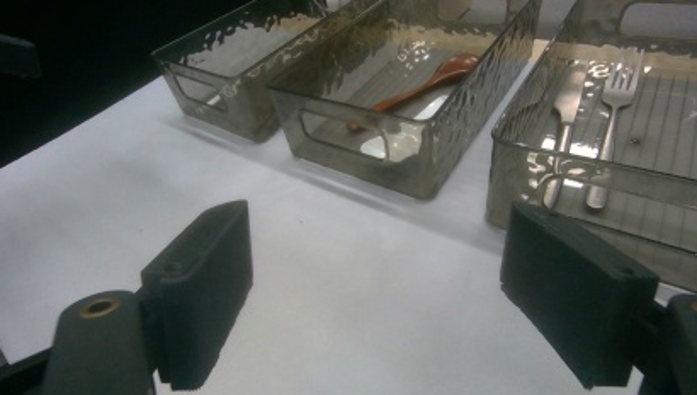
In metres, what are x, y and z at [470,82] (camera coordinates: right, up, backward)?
(0.089, 0.084, -0.271)

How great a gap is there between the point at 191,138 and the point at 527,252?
15.87 inches

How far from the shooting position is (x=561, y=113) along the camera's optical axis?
335 millimetres

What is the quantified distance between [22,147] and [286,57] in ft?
1.659

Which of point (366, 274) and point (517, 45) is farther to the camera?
point (517, 45)

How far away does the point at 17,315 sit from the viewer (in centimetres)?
28.2

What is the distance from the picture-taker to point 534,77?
0.265 m

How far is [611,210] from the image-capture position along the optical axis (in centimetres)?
25.7

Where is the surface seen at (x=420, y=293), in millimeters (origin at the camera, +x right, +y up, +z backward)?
(46, -62, -239)

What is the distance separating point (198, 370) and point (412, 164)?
22.1 cm

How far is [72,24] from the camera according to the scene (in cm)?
55.7

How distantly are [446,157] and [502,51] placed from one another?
115 mm

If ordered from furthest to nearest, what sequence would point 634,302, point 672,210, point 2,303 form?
1. point 2,303
2. point 672,210
3. point 634,302

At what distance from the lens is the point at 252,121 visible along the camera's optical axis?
36.8 centimetres

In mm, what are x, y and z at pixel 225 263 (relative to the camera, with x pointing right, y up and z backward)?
(-26, -14, -77)

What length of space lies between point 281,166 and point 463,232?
7.08 inches

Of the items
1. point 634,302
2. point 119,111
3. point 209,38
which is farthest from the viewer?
point 119,111

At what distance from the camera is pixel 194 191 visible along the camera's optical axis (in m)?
0.349

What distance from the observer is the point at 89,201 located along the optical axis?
1.200 ft

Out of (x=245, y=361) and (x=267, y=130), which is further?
(x=267, y=130)

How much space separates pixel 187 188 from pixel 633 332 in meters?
0.357

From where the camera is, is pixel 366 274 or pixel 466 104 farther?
pixel 466 104

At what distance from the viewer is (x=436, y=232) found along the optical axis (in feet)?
0.888
